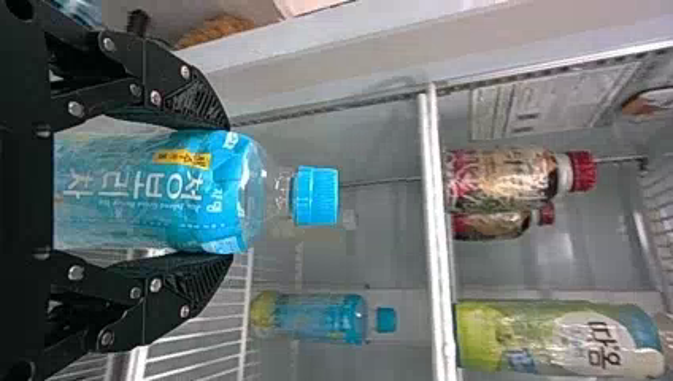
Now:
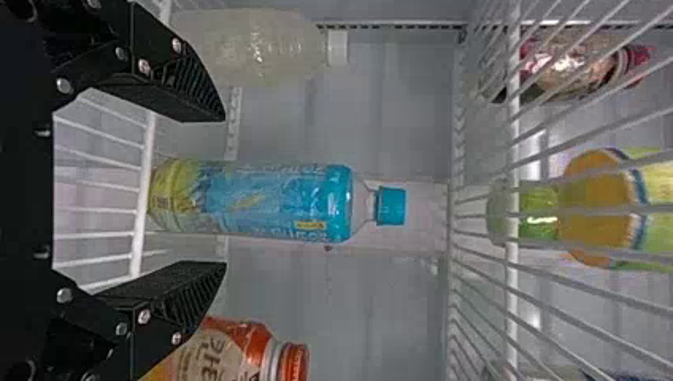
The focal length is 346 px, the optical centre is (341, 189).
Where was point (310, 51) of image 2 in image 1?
[334, 224]
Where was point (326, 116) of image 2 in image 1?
[360, 244]
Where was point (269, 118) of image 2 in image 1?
[322, 247]
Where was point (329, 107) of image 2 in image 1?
[362, 237]
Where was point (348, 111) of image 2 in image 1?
[375, 239]
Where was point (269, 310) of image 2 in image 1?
out of view
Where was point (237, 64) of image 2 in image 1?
[294, 235]
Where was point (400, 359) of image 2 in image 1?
out of view
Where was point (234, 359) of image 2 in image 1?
out of view
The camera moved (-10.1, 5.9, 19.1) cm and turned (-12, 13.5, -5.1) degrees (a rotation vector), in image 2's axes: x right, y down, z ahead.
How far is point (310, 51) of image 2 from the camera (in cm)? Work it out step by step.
Same point in image 1: (334, 224)
Lens distortion: small
Without the rotation = (334, 224) rotated by (12, -13.5, 5.1) degrees = (250, 146)
Disparity in y = 146 - 51 = 95 px
Pixels from centre = 146 - 189 = -43 px
Depth = (focal length · move down - pixels from centre · move ahead) / disparity = (346 · 5.9 - (-43) · 19.1) / 95 = (2041.4 - (-821.3)) / 95 = 2862.7 / 95 = 30.1 cm
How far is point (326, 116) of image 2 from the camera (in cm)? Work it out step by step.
Same point in image 1: (360, 244)
Lens distortion: small
Without the rotation = (360, 244) rotated by (12, -13.5, 5.1) degrees = (276, 169)
Disparity in y = 169 - 116 = 53 px
Pixels from centre = 169 - 189 = -20 px
Depth = (focal length · move down - pixels from centre · move ahead) / disparity = (346 · 5.9 - (-20) · 19.1) / 53 = (2041.4 - (-382)) / 53 = 2423.4 / 53 = 45.7 cm
